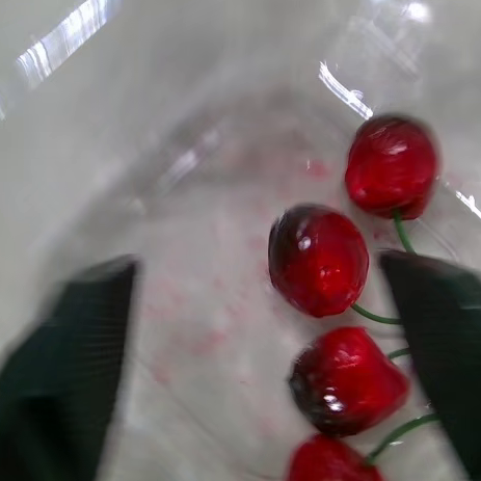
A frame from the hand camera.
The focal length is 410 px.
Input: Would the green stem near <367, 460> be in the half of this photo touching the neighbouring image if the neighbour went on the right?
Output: yes
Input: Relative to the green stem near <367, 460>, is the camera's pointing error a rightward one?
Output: no
